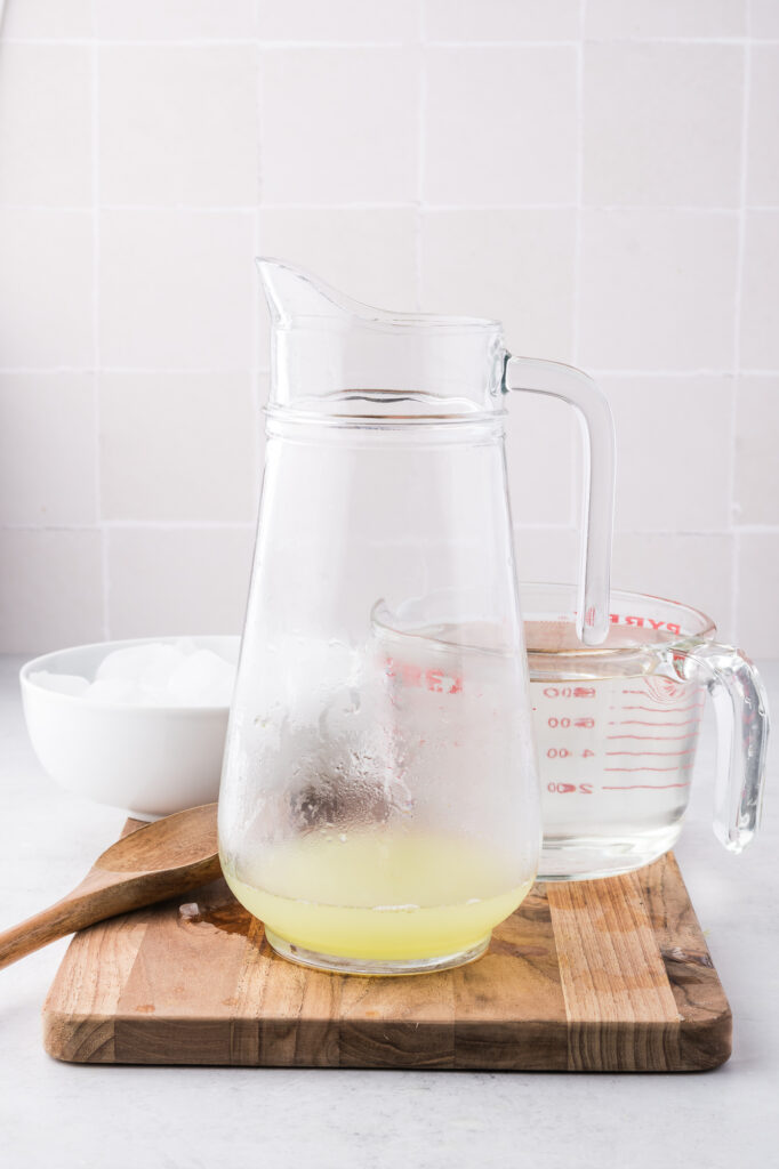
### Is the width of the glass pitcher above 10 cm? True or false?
True

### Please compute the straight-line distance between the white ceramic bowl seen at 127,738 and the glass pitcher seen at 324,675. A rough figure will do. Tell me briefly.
They're about 19 cm apart.

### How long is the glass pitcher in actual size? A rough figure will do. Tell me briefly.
It comes to about 27 cm.

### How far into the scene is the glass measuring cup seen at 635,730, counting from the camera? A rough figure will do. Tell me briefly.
About 93 cm from the camera.

